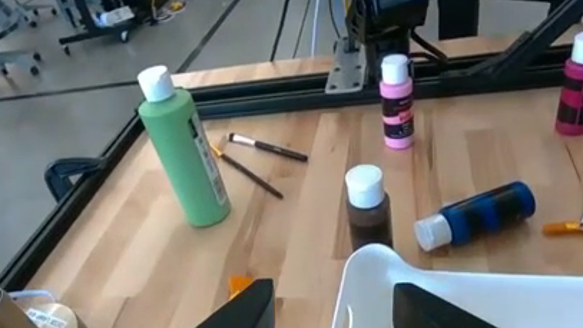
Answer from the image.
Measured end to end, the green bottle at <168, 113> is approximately 16.2 cm.
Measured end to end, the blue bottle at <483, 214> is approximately 10.2 cm.
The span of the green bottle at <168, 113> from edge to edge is 4.7 cm.
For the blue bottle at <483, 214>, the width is 3.1 cm.
